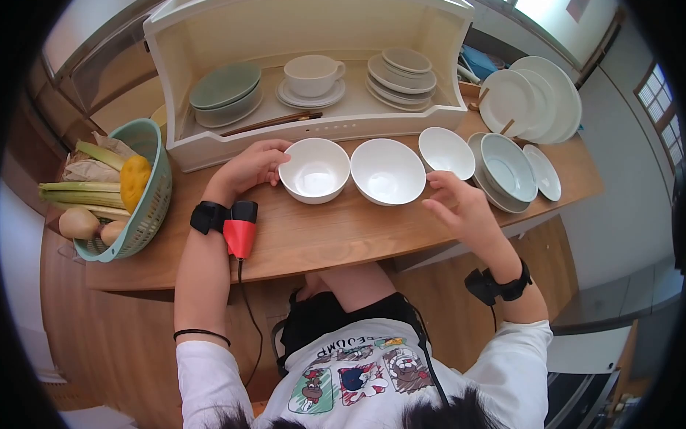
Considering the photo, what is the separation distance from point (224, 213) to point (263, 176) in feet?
0.306

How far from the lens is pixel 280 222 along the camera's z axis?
33.3 cm

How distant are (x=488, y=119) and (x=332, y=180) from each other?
460 mm

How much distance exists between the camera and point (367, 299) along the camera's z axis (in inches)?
19.86

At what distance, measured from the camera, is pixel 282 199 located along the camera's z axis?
344 millimetres

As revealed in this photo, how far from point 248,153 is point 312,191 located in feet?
0.367

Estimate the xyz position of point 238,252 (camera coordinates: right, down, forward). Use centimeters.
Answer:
(-13.6, 4.9, 26.9)

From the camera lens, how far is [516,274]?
0.223 meters

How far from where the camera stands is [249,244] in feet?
0.956

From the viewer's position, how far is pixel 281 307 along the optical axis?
3.348 ft

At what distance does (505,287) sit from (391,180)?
238 mm

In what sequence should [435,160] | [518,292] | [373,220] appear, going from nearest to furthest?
[518,292] < [373,220] < [435,160]

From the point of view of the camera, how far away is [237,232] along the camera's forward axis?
0.904ft

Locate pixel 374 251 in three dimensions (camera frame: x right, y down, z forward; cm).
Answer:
(4.5, 5.4, 32.6)

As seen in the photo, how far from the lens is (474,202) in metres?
0.230

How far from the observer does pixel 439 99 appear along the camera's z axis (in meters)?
0.442

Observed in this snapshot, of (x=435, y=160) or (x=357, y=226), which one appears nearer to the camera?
(x=357, y=226)

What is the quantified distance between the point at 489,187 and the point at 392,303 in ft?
2.253

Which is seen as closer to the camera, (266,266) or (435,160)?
(266,266)

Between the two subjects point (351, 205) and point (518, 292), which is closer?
point (518, 292)

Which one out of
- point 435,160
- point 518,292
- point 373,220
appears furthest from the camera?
point 435,160

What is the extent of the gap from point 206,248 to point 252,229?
7.1 centimetres

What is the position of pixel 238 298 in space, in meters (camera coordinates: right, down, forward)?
(-0.550, 0.440, 1.037)
